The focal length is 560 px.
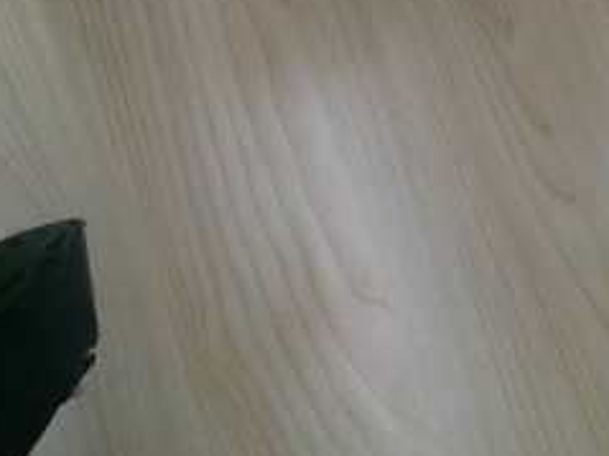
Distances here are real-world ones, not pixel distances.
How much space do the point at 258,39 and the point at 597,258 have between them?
176 mm

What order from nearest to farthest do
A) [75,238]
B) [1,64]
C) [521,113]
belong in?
[75,238]
[1,64]
[521,113]

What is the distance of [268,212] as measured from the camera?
0.224 metres

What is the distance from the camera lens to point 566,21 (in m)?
0.247

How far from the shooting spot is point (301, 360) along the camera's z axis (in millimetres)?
222

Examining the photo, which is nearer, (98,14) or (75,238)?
(75,238)

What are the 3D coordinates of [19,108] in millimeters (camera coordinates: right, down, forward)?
(-110, -46, 213)

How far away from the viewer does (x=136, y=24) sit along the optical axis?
22.1cm

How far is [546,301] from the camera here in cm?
23.8

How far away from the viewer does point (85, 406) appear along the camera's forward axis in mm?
210

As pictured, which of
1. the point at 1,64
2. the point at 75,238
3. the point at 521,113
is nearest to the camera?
the point at 75,238

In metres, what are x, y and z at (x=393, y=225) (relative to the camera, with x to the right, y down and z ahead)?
(0.037, -0.001, 0.230)

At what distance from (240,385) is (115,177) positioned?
9.5 cm

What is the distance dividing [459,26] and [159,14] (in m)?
0.129

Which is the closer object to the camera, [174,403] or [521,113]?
[174,403]

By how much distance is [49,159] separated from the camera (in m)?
0.214

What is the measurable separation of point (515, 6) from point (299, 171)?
126 millimetres

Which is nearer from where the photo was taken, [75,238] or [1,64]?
[75,238]

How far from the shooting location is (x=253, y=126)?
225 mm

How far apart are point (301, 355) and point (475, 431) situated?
0.079m

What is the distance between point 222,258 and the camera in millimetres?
220

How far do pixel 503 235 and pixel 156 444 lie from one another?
0.535 feet

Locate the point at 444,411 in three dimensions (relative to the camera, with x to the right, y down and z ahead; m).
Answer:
(0.058, 0.075, 0.229)
